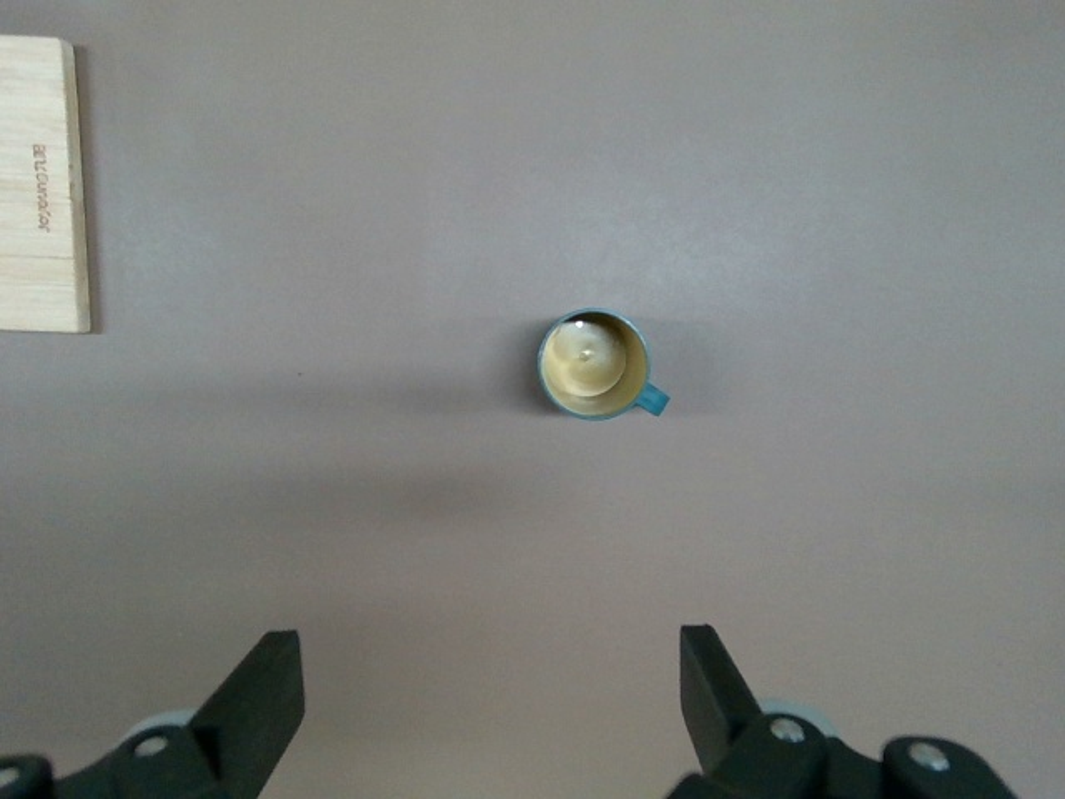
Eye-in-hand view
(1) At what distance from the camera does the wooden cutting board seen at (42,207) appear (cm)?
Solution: 54.1 cm
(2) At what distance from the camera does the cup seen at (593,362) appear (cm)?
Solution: 56.9 cm
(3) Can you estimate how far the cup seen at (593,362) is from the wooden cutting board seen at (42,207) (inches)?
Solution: 19.2 in
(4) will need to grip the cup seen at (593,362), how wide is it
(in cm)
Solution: 9.5 cm
